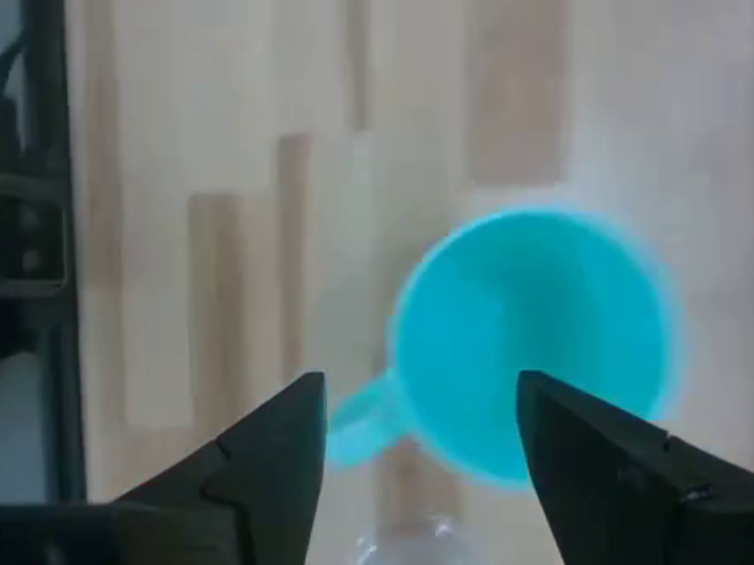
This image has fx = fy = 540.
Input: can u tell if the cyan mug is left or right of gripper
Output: Easy: right.
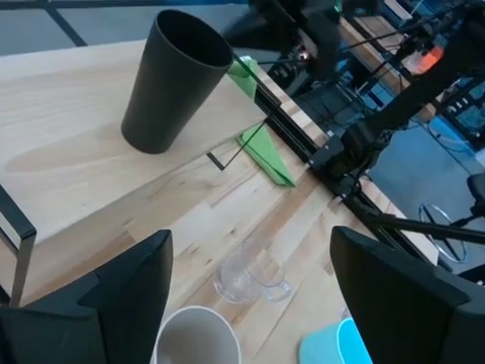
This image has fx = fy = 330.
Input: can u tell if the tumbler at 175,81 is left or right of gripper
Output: Easy: left.
